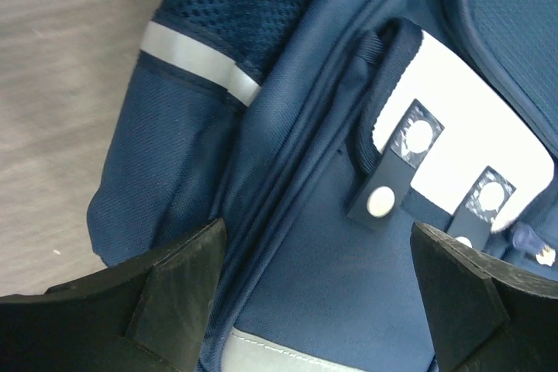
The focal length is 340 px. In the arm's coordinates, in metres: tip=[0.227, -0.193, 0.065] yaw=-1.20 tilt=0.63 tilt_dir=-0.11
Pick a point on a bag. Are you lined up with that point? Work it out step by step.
Bag: pixel (449, 114)
Going straight down, the gripper lands at: (315, 228)
Gap right in the image: about 0.062 m
Gap up in the image: about 0.049 m
Image right, in the arm's axes = (cos(yaw), sin(yaw)) = (cos(-1.20), sin(-1.20)) = (0.362, -0.932)
Image up, in the arm's axes = (-sin(yaw), cos(yaw)) = (0.932, 0.362)
Move = gap right * image right + gap up * image up = 0.062 * (0.362, -0.932) + 0.049 * (0.932, 0.362) = (0.068, -0.040) m
Target = tip + move = (0.227, -0.193) + (0.068, -0.040) = (0.295, -0.233) m
Length of the move = sqrt(0.068^2 + (-0.040)^2) = 0.079 m
Lined up (within 0.02 m)? 0.079 >= 0.02, so no
